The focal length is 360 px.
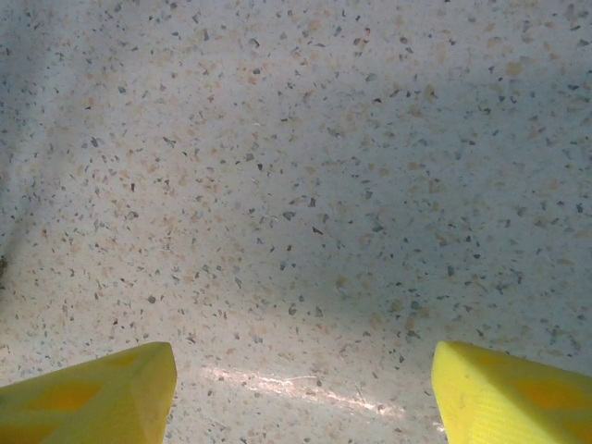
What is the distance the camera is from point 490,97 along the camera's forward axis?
10.9cm

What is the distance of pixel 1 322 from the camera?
0.183 meters

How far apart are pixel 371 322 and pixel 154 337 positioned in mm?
91

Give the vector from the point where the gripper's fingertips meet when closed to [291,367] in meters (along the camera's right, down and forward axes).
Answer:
(-0.003, 0.017, 0.039)

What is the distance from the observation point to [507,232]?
0.356ft

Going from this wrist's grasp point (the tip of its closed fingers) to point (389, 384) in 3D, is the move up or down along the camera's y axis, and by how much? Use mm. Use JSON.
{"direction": "down", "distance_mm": 19}

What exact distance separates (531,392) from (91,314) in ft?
0.552

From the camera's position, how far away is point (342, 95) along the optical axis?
124 mm

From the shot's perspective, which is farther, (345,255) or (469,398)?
(345,255)

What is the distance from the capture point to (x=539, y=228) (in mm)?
106

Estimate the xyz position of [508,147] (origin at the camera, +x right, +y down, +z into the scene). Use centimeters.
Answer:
(6.3, -2.4, 10.8)

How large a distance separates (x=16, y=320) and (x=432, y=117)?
0.212m

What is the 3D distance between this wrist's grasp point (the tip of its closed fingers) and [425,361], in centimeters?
4.8

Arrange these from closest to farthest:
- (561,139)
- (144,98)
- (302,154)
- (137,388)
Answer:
(137,388), (561,139), (302,154), (144,98)

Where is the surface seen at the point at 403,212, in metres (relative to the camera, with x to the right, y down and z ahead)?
(0.035, -0.004, 0.118)

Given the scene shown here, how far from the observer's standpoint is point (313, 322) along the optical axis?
12.9 centimetres

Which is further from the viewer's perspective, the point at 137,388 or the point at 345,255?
the point at 345,255

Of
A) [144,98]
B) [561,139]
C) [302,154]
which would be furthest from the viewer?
[144,98]

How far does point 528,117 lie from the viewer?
0.106 metres

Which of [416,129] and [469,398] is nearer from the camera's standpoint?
[469,398]

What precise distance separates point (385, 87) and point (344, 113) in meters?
0.015

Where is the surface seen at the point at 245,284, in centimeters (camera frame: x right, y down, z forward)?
(-2.0, 2.2, 13.8)

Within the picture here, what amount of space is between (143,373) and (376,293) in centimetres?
7.5

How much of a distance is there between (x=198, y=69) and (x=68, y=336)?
135 millimetres

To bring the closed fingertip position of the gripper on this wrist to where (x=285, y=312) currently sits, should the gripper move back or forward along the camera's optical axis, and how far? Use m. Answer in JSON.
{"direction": "forward", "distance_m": 0.040}

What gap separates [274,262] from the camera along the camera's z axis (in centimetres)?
13.3

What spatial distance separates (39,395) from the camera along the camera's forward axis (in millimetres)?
67
